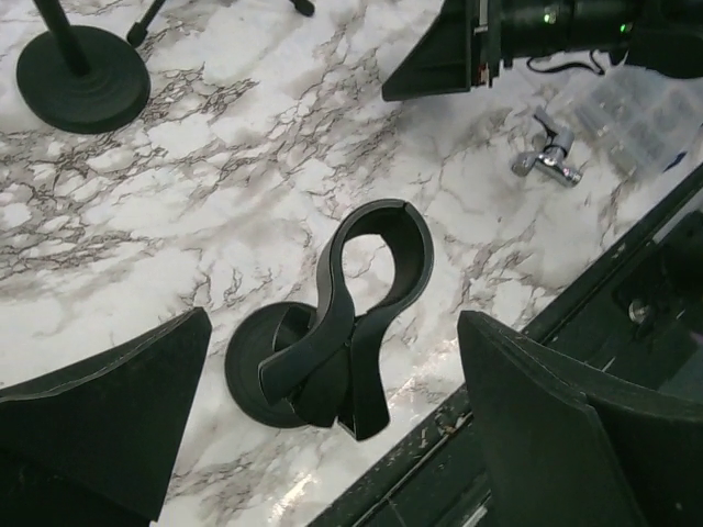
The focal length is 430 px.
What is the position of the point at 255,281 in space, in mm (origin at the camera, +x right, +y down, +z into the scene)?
(-92, 12, 399)

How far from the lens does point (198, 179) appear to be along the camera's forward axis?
411 millimetres

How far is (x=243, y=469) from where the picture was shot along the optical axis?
0.36 meters

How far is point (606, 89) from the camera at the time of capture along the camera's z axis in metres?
0.57

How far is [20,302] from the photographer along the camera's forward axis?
1.139 ft

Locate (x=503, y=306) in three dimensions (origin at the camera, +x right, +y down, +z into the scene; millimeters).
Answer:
(159, 40, 457)

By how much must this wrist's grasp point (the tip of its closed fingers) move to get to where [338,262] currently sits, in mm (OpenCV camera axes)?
(0, -21, 22)

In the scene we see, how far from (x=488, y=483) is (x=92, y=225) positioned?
17.01 inches

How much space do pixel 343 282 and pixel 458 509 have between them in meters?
0.33

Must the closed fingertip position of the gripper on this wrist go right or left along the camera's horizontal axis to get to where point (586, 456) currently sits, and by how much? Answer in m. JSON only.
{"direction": "right", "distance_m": 0.045}

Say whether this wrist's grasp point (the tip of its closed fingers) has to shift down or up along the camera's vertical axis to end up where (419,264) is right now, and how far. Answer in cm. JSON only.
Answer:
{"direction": "up", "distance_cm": 2.1}

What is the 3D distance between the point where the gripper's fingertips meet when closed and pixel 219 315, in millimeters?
262

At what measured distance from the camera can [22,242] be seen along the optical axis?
1.178 feet

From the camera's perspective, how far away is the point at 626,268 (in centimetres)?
51.2

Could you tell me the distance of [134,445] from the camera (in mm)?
97

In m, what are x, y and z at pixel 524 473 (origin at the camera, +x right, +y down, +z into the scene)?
(0.038, 0.046, 0.095)

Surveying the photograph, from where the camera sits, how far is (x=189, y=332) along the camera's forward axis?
13.0 centimetres

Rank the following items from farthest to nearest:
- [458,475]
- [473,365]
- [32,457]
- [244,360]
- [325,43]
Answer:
[325,43] → [458,475] → [244,360] → [473,365] → [32,457]

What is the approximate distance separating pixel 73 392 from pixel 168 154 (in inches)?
14.87

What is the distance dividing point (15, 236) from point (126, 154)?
116 mm

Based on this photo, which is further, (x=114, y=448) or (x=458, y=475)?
(x=458, y=475)

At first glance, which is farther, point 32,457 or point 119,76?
point 119,76

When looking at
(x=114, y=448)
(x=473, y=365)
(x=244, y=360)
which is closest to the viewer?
(x=114, y=448)

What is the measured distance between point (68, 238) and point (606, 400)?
16.44 inches

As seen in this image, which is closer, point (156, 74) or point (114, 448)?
point (114, 448)

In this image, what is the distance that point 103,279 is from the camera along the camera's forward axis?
367 mm

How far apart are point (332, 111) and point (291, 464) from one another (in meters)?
0.35
